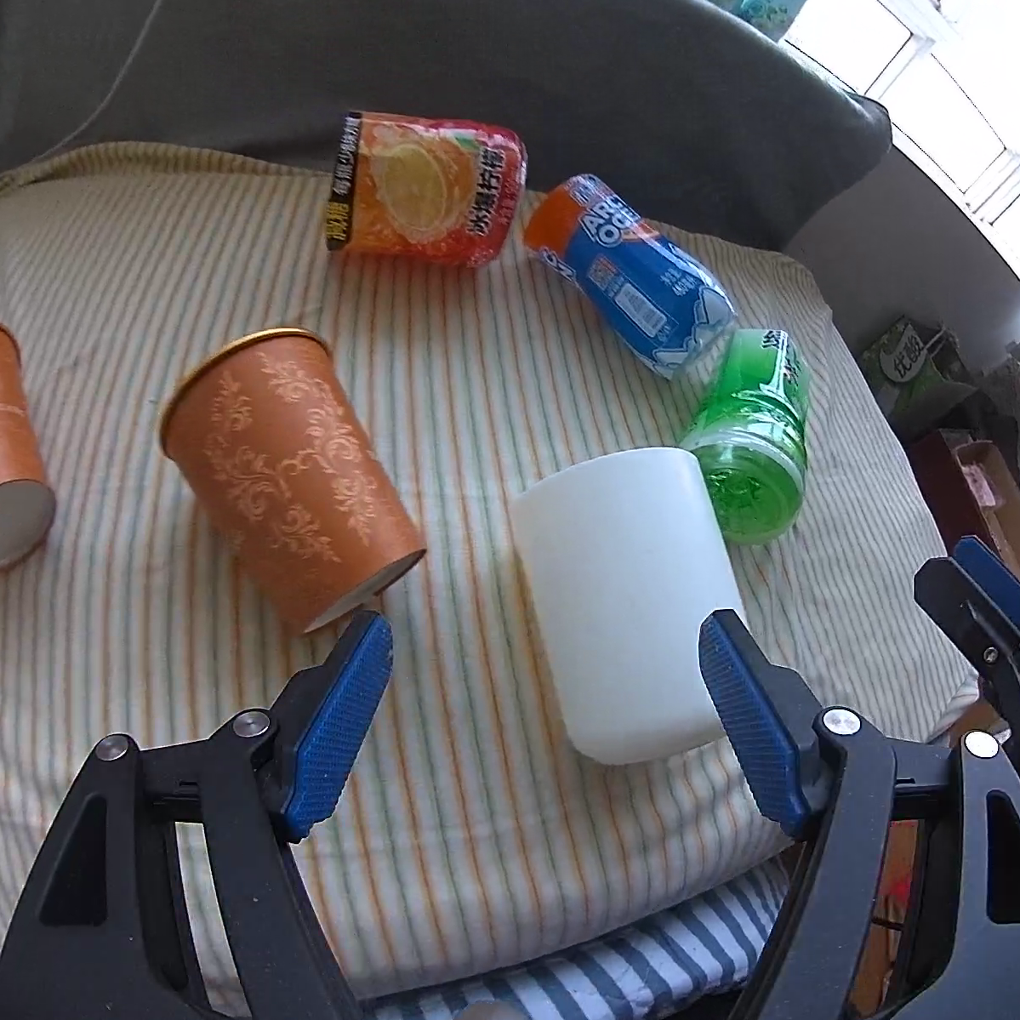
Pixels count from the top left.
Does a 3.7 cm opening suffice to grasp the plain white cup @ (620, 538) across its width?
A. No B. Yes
A
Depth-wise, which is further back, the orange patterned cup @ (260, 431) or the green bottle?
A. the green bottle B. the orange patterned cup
A
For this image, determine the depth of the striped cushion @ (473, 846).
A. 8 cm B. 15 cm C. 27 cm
B
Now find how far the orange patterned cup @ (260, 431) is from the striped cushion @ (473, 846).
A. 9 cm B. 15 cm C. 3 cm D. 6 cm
B
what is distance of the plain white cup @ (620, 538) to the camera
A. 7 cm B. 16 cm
B
